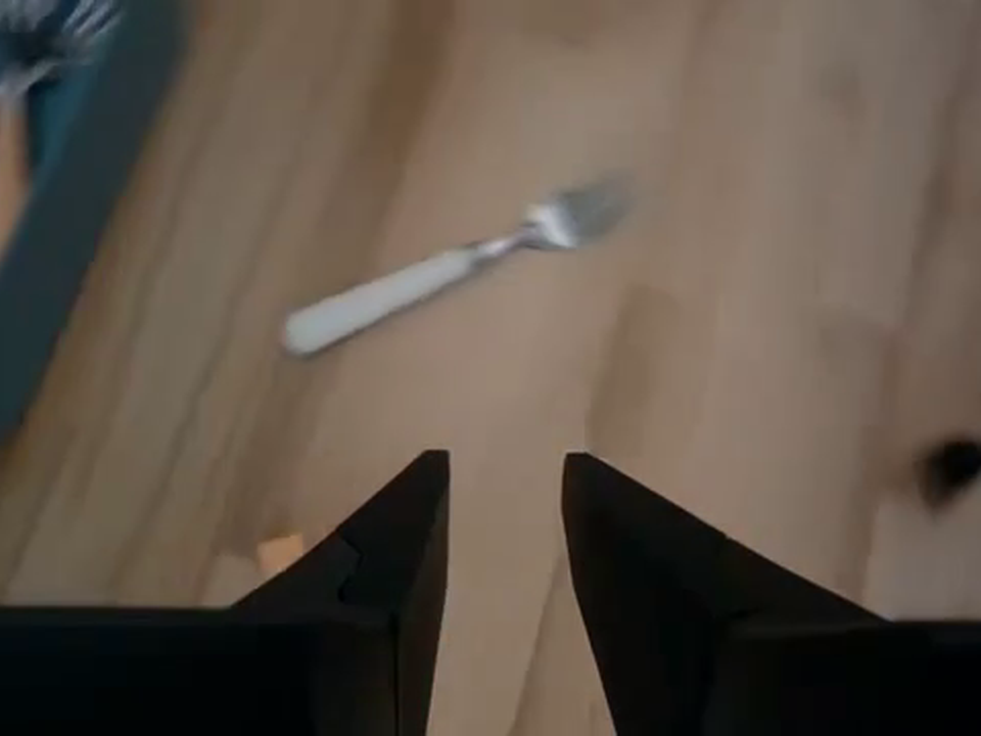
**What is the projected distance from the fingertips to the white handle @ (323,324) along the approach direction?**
About 16.7 centimeters

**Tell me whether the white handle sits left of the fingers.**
Yes

